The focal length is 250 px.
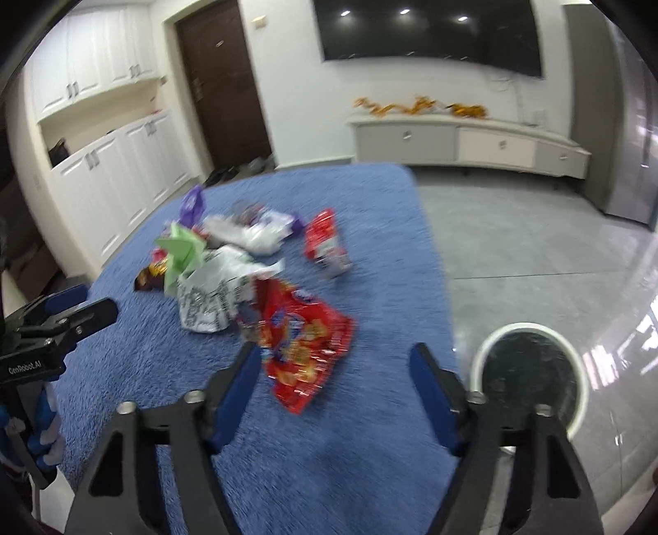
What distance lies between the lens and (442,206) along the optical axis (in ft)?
3.879

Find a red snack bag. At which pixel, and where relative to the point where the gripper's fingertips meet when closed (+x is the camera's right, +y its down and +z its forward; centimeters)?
(304, 342), offset (-2.1, 0.6, 4.2)

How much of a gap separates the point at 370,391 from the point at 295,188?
35.1cm

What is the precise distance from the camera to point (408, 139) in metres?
1.266

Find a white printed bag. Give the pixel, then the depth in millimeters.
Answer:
(210, 296), 217 millimeters

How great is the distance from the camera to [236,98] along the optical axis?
186.5 cm

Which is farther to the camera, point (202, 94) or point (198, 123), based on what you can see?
point (198, 123)

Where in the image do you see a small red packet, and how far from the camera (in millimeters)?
[325,243], 220 millimeters

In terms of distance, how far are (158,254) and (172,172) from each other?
2.388 metres

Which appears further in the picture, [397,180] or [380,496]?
[397,180]

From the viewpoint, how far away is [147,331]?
221 mm

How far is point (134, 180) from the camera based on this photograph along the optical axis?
1.506m

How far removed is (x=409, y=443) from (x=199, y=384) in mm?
162

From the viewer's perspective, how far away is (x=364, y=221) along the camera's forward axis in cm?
29.9

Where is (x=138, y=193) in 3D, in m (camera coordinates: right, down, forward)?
(-1.655, -0.733, 1.579)

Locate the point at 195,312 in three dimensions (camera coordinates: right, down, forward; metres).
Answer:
(-0.130, 0.030, 0.212)

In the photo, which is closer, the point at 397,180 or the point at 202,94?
the point at 397,180

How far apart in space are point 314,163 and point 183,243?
1.739 metres

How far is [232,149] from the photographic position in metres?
2.259

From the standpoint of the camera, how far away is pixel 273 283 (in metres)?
0.146

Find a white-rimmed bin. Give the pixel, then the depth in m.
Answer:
(531, 371), 0.381 m
